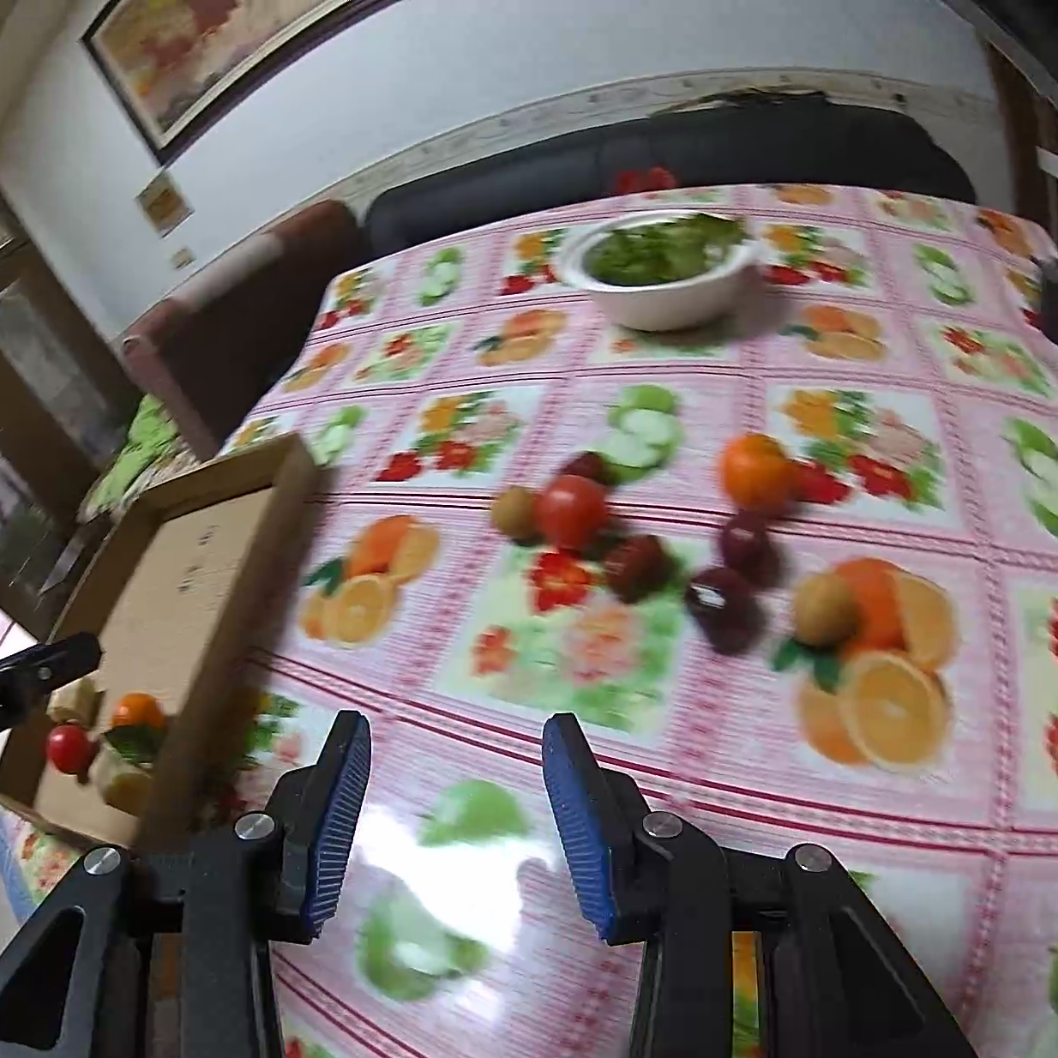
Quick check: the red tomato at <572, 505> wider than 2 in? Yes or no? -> no
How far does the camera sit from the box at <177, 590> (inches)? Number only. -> 13.7
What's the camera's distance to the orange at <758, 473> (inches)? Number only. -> 7.3
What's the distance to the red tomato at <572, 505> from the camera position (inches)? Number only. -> 8.6
